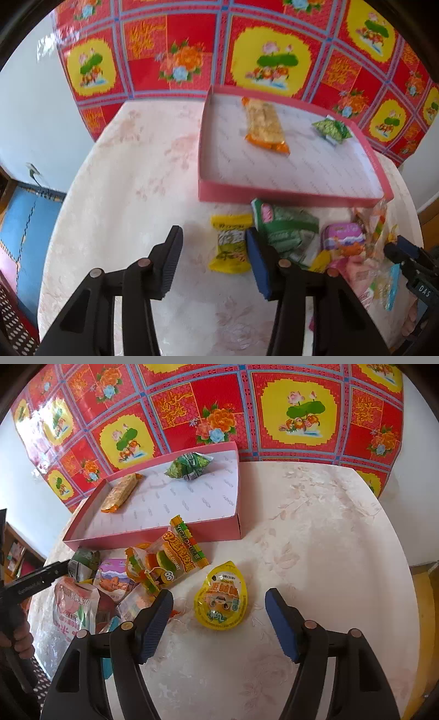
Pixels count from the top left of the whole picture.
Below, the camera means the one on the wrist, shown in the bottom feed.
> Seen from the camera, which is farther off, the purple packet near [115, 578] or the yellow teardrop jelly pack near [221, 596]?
The purple packet.
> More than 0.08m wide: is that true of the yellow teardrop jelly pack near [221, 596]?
No.
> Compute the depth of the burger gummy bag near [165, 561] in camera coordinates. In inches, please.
Roughly 5.3in.
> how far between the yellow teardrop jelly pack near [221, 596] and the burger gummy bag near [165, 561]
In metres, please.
Roughly 0.056m.
